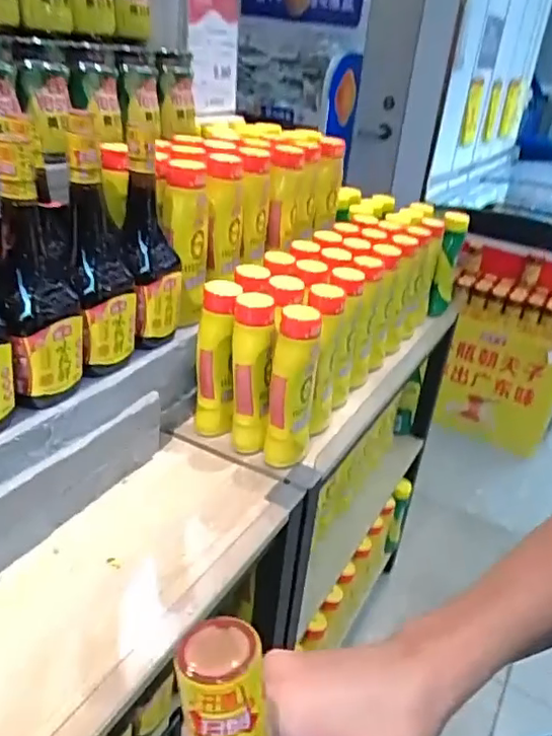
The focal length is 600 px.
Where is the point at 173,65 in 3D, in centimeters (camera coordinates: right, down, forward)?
(-16.4, -48.8, 99.0)

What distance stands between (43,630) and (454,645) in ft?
1.439

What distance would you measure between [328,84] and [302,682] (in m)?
2.416

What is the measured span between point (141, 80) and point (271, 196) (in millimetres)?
257

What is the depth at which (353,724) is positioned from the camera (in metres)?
0.278

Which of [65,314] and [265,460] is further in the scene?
[265,460]

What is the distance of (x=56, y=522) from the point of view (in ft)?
2.285

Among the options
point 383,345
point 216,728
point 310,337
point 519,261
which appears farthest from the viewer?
point 519,261

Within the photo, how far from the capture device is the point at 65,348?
25.34 inches

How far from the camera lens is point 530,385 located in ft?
7.441

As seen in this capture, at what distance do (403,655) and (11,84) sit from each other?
73.5cm

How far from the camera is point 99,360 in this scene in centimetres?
71.3

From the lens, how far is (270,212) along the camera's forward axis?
1.021 metres

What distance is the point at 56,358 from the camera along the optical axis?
2.096ft

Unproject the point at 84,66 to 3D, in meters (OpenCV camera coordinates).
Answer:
(-0.258, -0.406, 0.831)

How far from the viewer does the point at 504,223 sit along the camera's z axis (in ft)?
7.506

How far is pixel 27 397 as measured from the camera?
646mm

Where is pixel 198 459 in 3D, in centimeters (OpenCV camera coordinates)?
(-10.9, 12.9, 84.0)

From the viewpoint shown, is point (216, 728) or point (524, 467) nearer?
point (216, 728)

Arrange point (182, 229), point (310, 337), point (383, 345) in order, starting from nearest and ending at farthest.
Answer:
point (310, 337) < point (182, 229) < point (383, 345)

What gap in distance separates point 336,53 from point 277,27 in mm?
300

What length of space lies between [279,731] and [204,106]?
1.072 metres

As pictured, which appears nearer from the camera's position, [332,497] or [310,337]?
[310,337]
